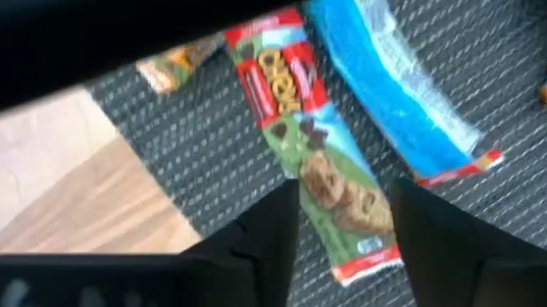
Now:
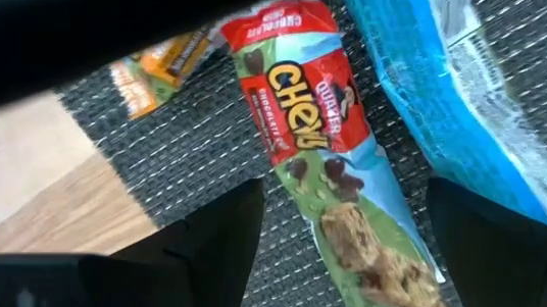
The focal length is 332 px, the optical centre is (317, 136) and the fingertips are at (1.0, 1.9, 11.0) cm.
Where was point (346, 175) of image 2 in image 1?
[315, 128]
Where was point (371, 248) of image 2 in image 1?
[338, 185]
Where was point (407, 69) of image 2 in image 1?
[352, 53]
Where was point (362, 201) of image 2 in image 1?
[328, 147]
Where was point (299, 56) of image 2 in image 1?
[279, 44]
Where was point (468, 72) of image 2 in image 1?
[394, 55]
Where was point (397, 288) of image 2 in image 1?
[359, 213]
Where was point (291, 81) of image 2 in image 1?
[273, 61]
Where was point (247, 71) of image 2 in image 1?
[242, 59]
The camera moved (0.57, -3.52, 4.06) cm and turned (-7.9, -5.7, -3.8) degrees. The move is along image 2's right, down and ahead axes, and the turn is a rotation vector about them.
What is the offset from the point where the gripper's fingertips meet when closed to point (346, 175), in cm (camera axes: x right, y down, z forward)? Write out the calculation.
Match in image 1: (315, 128)
Lens distortion: small
With the camera's turn undone = (315, 128) rotated by (7.9, 5.7, 3.8) degrees = (350, 83)
Shift in y = 83 - 175 = -92 px
Pixels from centre = 83 - 136 = -53 px
Depth = (focal length · move down - pixels from centre · move ahead) / shift = (332 · (-3.52) - (-53) · 4.06) / (-92) = (-1168.64 - (-215.18)) / (-92) = -953.46 / (-92) = 10.4 cm
Right of the camera = (x - centre x) · depth / focal length = (346 - 317) · 10.4 / 332 = 0.9 cm
Down from the camera = (y - centre y) · depth / focal length = (175 - 136) · 10.4 / 332 = 1.2 cm
Offset = (right, down, depth) - fingertips = (0.9, 1.2, 10.4) - (1.0, 1.9, 11.0) = (-0.1, -0.7, -0.6) cm
Between the fingers? yes
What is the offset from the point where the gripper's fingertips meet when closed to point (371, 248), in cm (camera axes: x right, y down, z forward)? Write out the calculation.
Match in image 1: (338, 185)
Lens distortion: small
With the camera's turn undone = (338, 185) rotated by (7.9, 5.7, 3.8) degrees = (369, 142)
Shift in y = 142 - 248 = -106 px
Pixels from centre = 142 - 136 = 6 px
Depth = (focal length · move down - pixels from centre · move ahead) / shift = (332 · (-3.52) - 6 · 4.06) / (-106) = (-1168.64 - 24.36) / (-106) = -1193 / (-106) = 11.3 cm
Right of the camera = (x - centre x) · depth / focal length = (371 - 317) · 11.3 / 332 = 1.8 cm
Down from the camera = (y - centre y) · depth / focal length = (248 - 136) · 11.3 / 332 = 3.8 cm
Offset = (right, down, depth) - fingertips = (1.8, 3.8, 11.3) - (1.0, 1.9, 11.0) = (0.8, 1.9, 0.3) cm
Between the fingers? no
